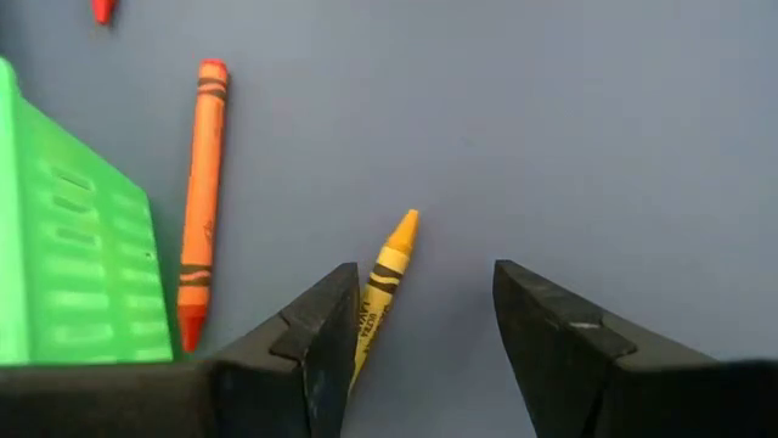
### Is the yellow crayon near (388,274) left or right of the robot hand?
left

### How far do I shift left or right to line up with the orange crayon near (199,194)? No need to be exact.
left 7 cm

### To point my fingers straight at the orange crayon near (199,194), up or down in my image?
up

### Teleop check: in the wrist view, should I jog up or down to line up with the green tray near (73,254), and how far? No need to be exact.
up 2 cm

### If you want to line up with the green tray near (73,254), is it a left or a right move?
left

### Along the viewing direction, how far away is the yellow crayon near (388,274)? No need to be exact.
roughly 12 cm

